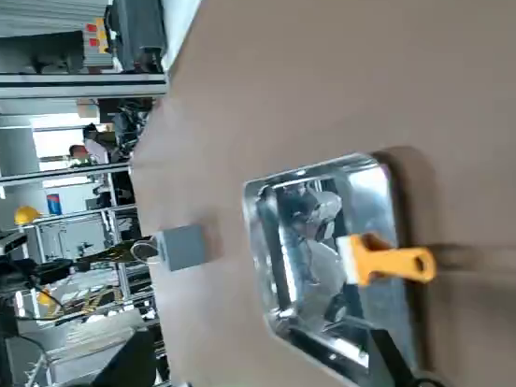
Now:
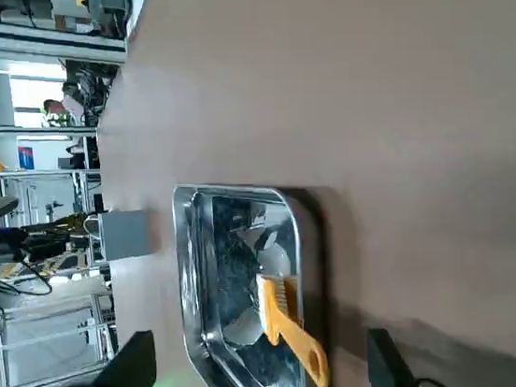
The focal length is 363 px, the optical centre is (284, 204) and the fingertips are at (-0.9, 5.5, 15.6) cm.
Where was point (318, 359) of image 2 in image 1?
[422, 260]
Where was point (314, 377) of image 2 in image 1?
[417, 275]
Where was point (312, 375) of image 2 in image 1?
[415, 275]
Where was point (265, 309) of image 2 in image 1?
[351, 261]
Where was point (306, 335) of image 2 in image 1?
[405, 250]
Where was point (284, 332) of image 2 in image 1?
[378, 265]
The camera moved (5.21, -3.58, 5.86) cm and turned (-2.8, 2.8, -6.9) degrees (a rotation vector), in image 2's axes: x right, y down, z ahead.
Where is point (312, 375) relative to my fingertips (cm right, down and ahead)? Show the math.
In image 1: (415, 275)
Lens distortion: small
With the camera's turn undone = (415, 275) rotated by (2.8, -2.8, 6.9) degrees = (386, 270)
Disparity in y = 270 - 375 = -105 px
Pixels from centre = 270 - 204 = 66 px
Depth = (focal length × move down - pixels from centre × move ahead) / disparity = (363 × (-3.58) - 66 × 5.86) / (-105) = (-1299.54 - 386.76) / (-105) = -1686.3 / (-105) = 16.1 cm
Right of the camera = (x - centre x) × depth / focal length = (312 - 284) × 16.1 / 363 = 1.2 cm
Down from the camera = (y - centre y) × depth / focal length = (375 - 204) × 16.1 / 363 = 7.6 cm
From the fingertips = (right, down, depth) - fingertips = (1.2, 7.6, 16.1) - (-0.9, 5.5, 15.6) = (2.1, 2.1, 0.5) cm
Would the fingertips close on that exact spot? no
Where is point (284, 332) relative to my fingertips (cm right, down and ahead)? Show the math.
In image 1: (378, 265)
Lens distortion: small
With the camera's turn undone = (378, 265) rotated by (2.8, -2.8, 6.9) degrees = (352, 256)
Disparity in y = 256 - 332 = -76 px
Pixels from centre = 256 - 204 = 52 px
Depth = (focal length × move down - pixels from centre × move ahead) / disparity = (363 × (-3.58) - 52 × 5.86) / (-76) = (-1299.54 - 304.72) / (-76) = -1604.26 / (-76) = 21.1 cm
Right of the camera = (x - centre x) × depth / focal length = (284 - 284) × 21.1 / 363 = 0.0 cm
Down from the camera = (y - centre y) × depth / focal length = (332 - 204) × 21.1 / 363 = 7.4 cm
From the fingertips = (right, down, depth) - fingertips = (0.0, 7.4, 21.1) - (-0.9, 5.5, 15.6) = (0.9, 1.9, 5.5) cm
Would the fingertips close on that exact spot? no
